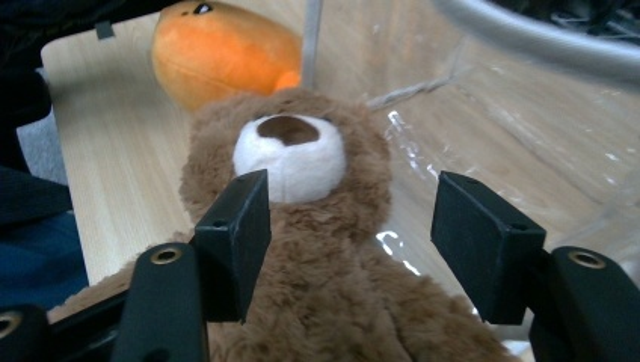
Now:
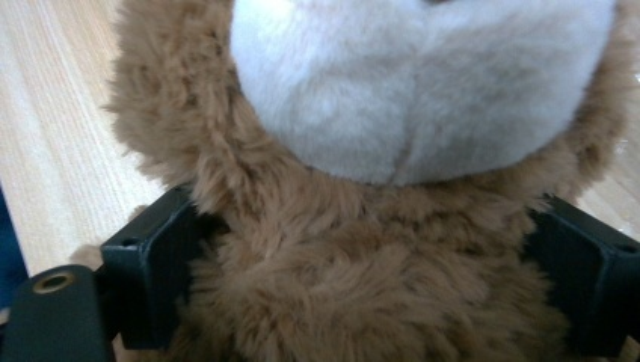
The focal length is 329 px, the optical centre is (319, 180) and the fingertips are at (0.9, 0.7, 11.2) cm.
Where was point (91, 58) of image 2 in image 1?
[144, 177]
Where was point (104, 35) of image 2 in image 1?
[153, 166]
